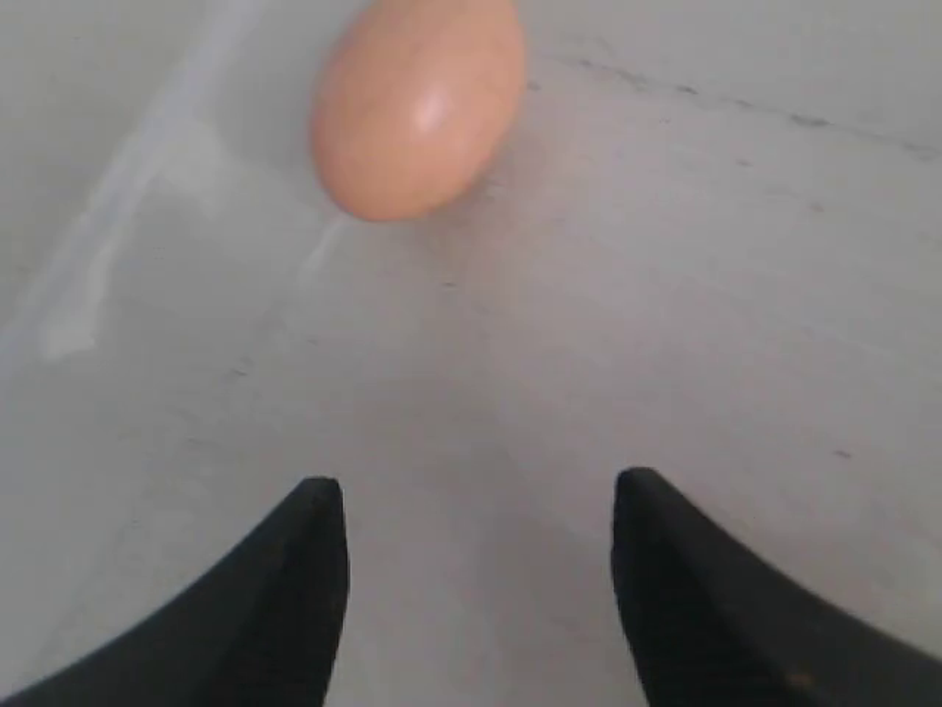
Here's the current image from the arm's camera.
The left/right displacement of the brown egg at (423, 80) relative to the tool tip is 1.0 centimeters left.
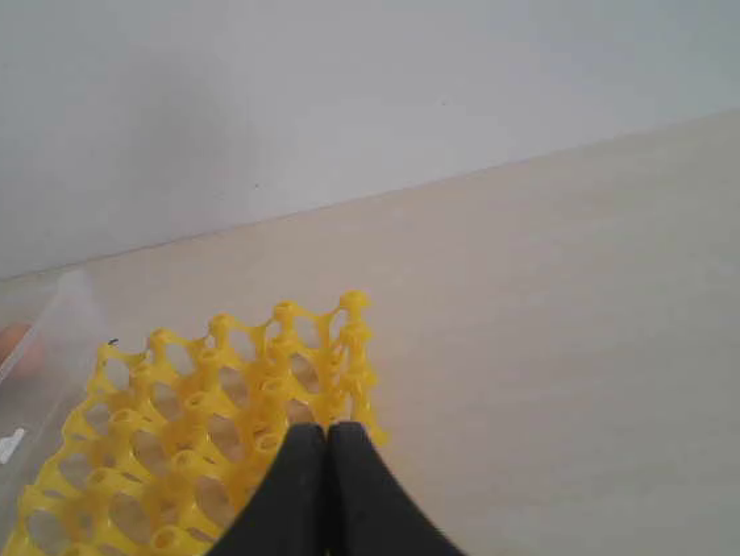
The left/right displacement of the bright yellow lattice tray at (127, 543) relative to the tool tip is 10.2 centimeters left.
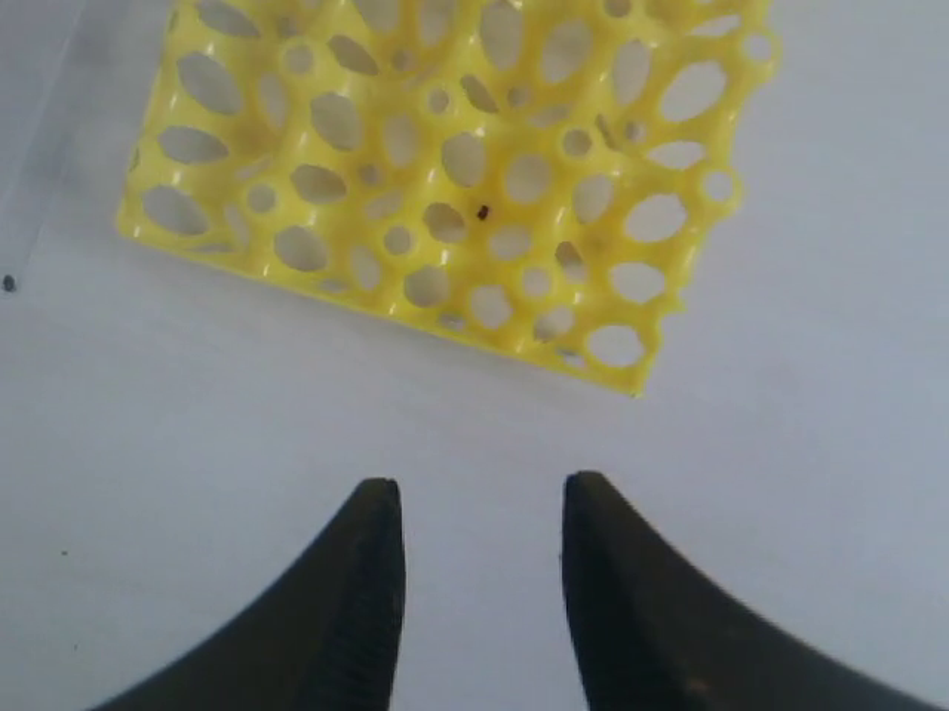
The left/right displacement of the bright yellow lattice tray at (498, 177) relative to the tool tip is 1.1 centimeters right.
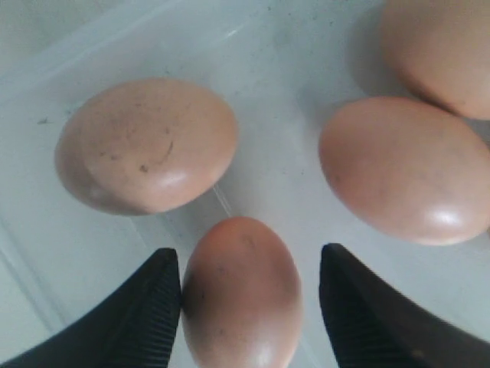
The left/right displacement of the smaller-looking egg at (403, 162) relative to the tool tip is 4.4 centimeters right.
